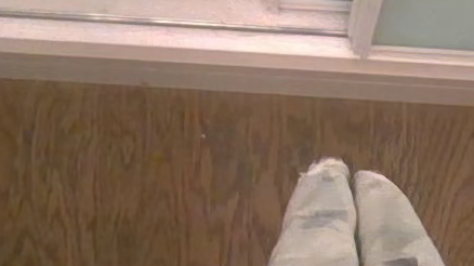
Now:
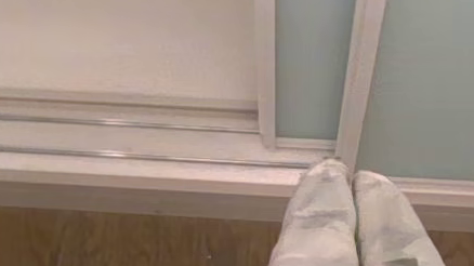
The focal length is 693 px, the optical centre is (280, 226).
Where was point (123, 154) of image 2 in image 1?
[99, 16]
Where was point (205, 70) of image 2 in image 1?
out of view
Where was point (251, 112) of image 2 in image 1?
out of view
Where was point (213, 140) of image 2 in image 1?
out of view
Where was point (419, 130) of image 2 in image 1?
out of view
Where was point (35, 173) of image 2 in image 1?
out of view
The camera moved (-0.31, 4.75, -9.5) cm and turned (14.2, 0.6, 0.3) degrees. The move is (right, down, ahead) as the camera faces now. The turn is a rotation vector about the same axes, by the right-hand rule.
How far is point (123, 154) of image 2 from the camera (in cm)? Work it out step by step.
Match in image 1: (99, 16)
Lens distortion: small
Without the rotation = (99, 16) rotated by (-14.2, -0.6, -0.3) degrees = (98, 194)
Parallax in y = 194 - 154 = 40 px
Pixels from centre = 194 - 226 = -32 px
Depth = (focal length * move down - pixels from centre * move ahead) / parallax = (693 * 4.75 - (-32) * (-9.5)) / 40 = (3291.75 - 304) / 40 = 2987.75 / 40 = 74.7 cm
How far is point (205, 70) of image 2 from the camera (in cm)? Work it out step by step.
Match in image 1: out of view, so can't triangulate
Depth: about 80.2 cm
